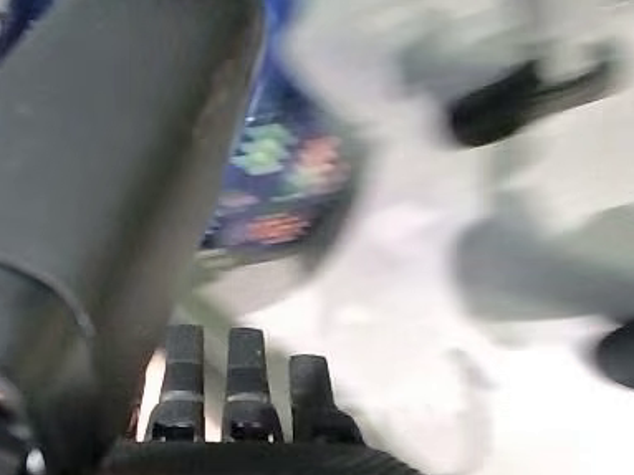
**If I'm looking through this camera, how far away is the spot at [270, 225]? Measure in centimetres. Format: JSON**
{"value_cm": 67.9}

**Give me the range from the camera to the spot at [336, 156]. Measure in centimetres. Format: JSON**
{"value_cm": 73.7}

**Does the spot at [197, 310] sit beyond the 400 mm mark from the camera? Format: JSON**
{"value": true}

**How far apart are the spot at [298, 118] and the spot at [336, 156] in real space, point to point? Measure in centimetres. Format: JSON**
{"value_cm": 10.2}

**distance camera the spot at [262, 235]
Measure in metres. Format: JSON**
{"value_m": 0.682}

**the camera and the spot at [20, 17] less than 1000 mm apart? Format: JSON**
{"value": true}

